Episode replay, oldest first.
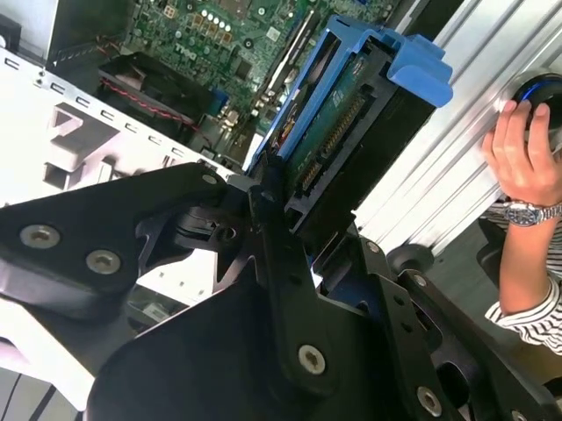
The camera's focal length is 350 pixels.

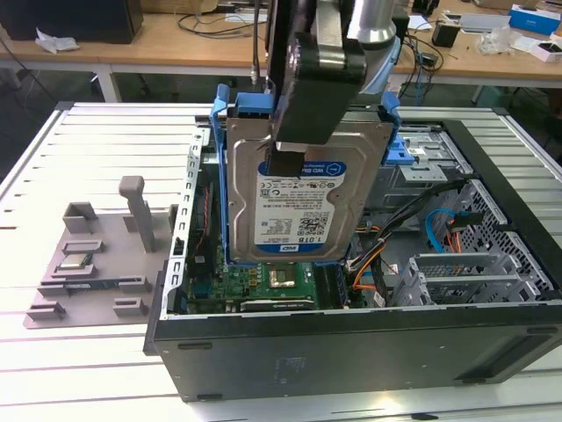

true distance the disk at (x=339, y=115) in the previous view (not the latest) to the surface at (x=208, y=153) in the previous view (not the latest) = 23 centimetres
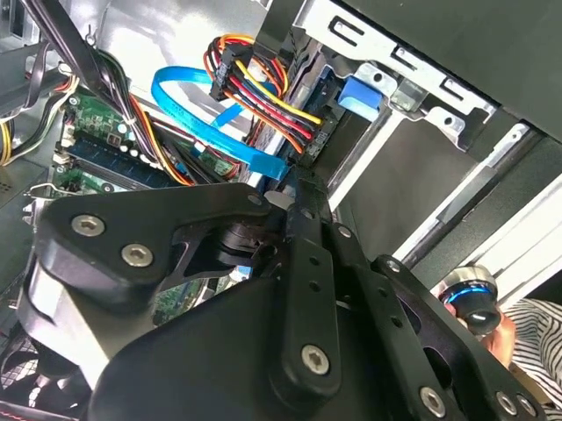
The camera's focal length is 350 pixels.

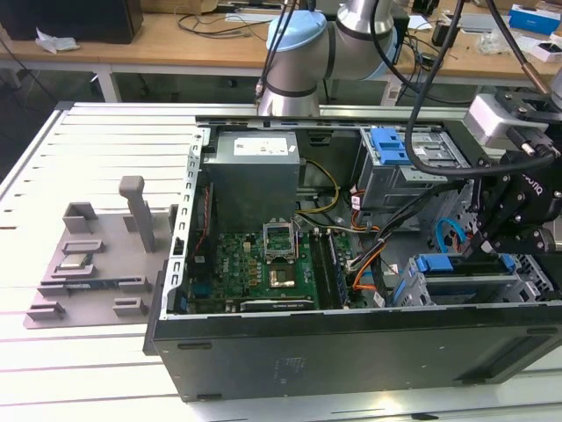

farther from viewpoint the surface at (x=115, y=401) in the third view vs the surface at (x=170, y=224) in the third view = The surface at (x=170, y=224) in the third view
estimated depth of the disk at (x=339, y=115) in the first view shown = 11 centimetres
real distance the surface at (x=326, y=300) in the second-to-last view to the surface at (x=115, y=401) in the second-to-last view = 5 centimetres
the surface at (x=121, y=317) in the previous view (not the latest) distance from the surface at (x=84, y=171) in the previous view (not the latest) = 30 centimetres
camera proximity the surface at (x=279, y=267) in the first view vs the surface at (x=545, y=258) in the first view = The surface at (x=279, y=267) in the first view
